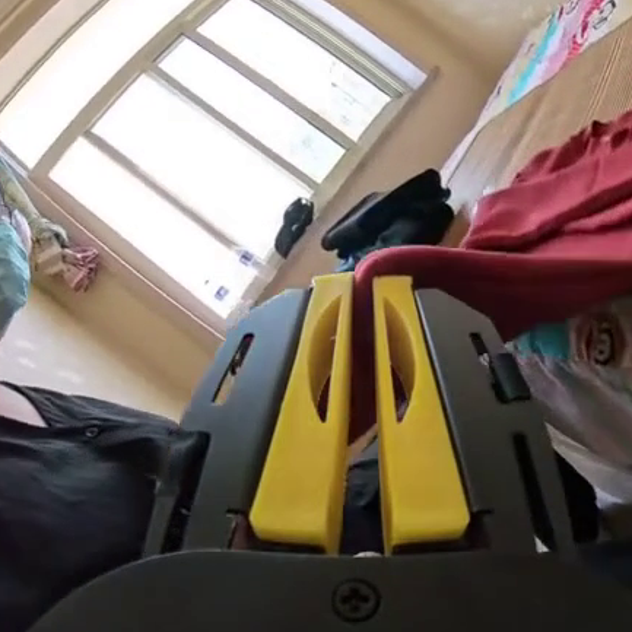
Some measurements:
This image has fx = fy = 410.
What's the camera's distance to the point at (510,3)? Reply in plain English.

Judging by eye, the point at (510,3) is 4.2 ft from the camera.

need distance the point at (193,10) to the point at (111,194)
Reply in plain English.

The distance separating the point at (193,10) and the point at (111,194) is roughly 3.4 ft.

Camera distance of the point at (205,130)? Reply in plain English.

The distance between the lens and the point at (205,130) is 5.7 ft.

